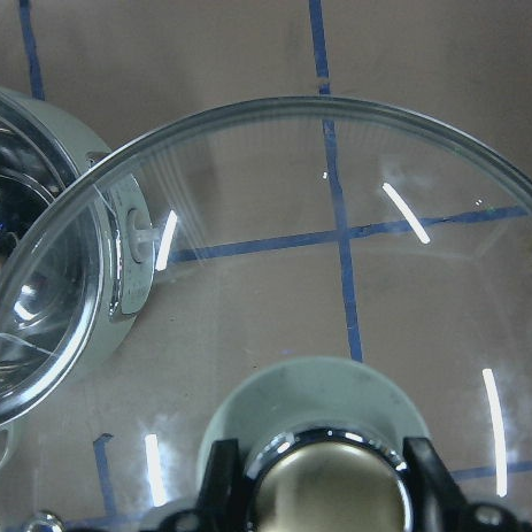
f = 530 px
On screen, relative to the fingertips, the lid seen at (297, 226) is higher.
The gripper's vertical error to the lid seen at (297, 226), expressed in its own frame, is 7 cm up.
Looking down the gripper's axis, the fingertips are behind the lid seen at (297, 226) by 32 cm.
